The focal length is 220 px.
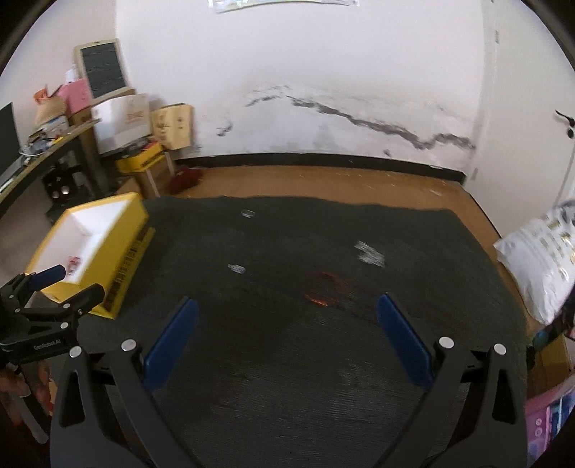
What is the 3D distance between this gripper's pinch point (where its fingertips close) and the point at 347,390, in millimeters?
192

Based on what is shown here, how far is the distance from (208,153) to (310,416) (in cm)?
181.0

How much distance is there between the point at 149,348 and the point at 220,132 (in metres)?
1.722

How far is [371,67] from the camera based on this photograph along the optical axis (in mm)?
1051

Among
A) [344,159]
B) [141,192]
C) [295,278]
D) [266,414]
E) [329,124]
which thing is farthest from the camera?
[344,159]

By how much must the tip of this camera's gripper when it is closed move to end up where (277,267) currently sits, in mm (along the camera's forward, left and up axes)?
(239, 20, -16)

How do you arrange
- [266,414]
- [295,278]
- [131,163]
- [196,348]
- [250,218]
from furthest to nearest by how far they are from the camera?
[131,163] > [250,218] > [295,278] > [196,348] > [266,414]

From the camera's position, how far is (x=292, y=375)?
23.8cm

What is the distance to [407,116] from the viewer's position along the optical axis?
123.5cm

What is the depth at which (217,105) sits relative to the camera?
1.345 m

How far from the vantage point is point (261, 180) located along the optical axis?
1.479m

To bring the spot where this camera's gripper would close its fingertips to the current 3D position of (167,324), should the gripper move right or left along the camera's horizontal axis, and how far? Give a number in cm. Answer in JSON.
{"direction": "left", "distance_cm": 5.3}

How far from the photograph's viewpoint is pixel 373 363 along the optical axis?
0.240 metres

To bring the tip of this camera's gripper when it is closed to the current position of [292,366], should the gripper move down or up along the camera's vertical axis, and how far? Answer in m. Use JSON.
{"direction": "down", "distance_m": 0.130}

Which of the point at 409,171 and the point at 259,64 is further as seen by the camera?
the point at 409,171

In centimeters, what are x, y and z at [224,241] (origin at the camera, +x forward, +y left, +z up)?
(41.9, 12.6, -1.0)

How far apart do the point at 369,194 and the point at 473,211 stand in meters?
0.850

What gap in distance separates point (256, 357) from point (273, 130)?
1515 mm

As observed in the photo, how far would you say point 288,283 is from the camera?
1.126ft

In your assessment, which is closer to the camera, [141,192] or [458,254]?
[458,254]

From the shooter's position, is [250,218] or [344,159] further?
[344,159]

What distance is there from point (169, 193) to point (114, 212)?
46.13 inches

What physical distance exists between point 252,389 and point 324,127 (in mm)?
1547

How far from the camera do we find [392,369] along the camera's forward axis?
0.229 meters

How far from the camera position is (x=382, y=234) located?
1.358 ft

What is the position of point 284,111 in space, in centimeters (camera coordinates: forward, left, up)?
(135.5, 3.2, 86.4)

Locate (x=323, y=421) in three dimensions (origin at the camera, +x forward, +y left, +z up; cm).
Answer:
(19.0, -4.1, -21.9)
